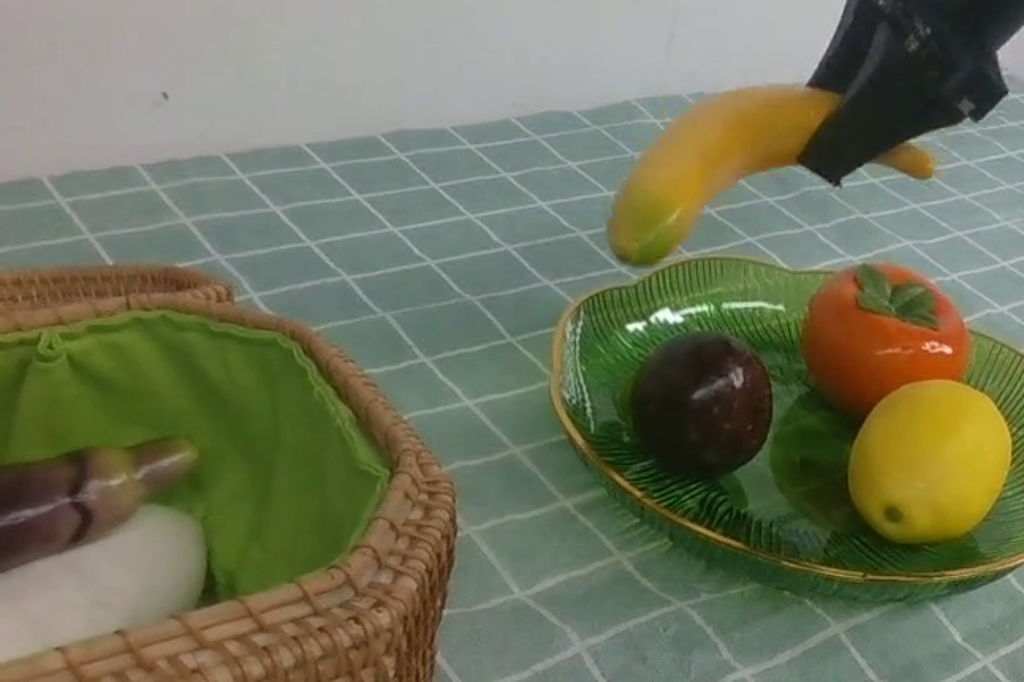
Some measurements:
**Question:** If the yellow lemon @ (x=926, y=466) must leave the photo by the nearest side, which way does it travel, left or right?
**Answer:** right

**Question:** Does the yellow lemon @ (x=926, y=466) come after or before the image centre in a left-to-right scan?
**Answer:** after

